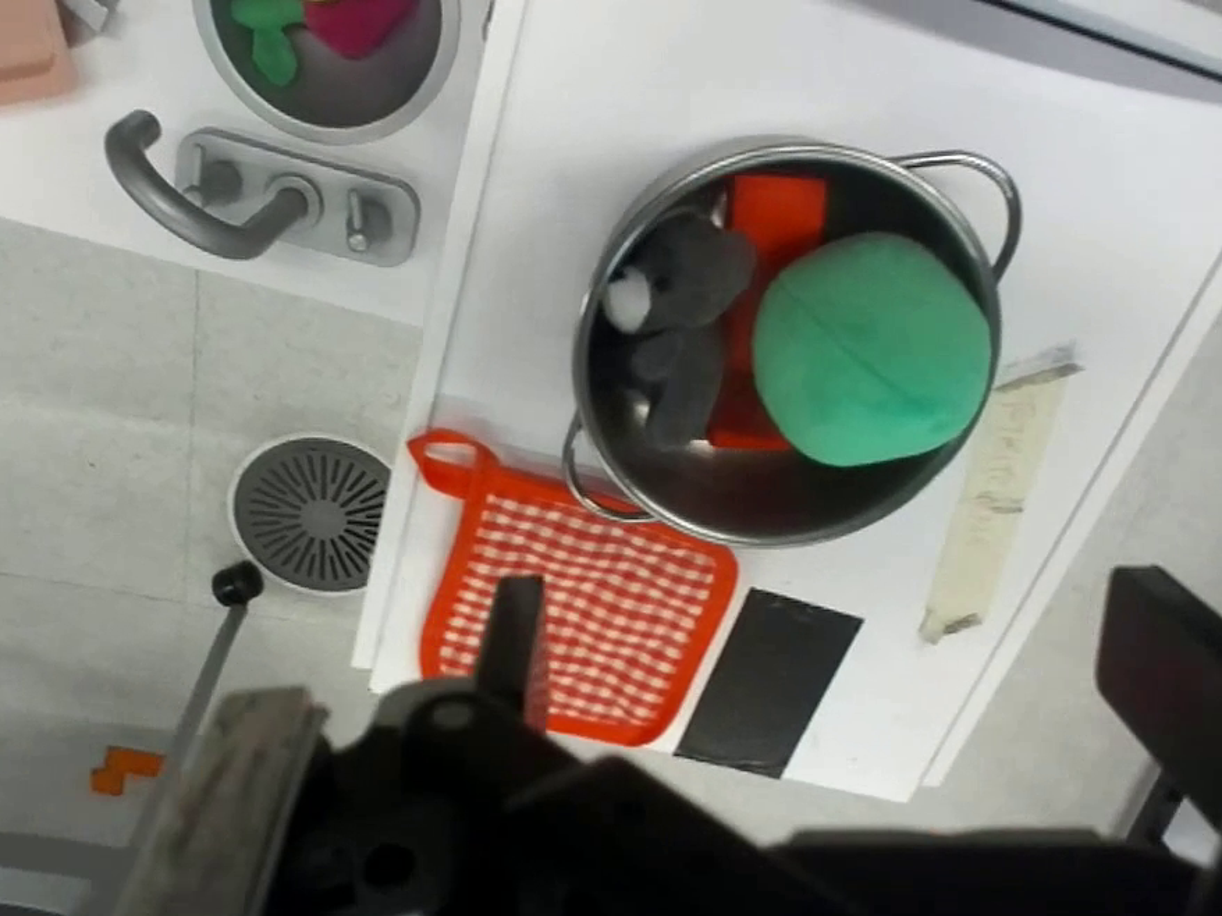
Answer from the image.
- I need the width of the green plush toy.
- Around 63 mm across.
